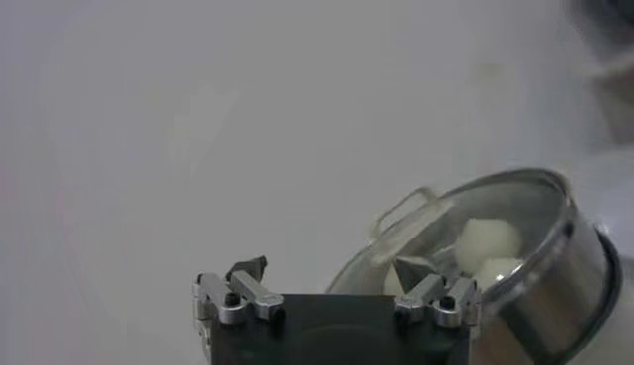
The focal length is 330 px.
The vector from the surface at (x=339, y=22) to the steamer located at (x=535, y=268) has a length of 61.0cm.
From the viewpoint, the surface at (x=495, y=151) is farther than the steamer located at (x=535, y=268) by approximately 44.9cm.
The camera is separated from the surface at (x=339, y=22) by 69.6cm.
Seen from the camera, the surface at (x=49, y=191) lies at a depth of 59.5cm.
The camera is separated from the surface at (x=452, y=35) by 71.5cm.
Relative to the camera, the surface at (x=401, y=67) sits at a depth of 69.5cm.
